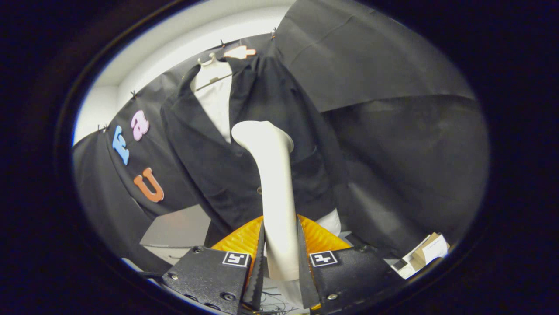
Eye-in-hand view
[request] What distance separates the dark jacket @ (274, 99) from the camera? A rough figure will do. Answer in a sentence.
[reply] From where the picture was taken, the dark jacket @ (274, 99) is about 12 inches away.
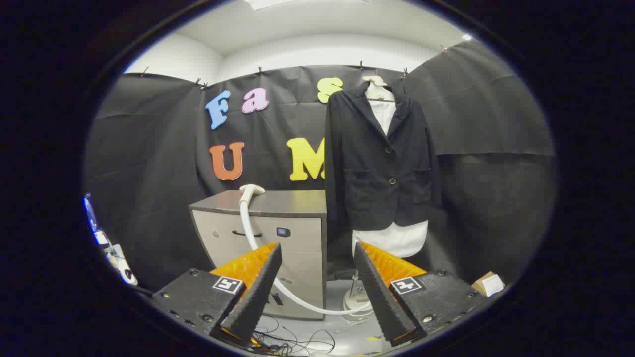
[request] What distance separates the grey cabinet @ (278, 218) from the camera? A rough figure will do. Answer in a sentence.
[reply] From where the picture was taken, the grey cabinet @ (278, 218) is about 18 inches away.
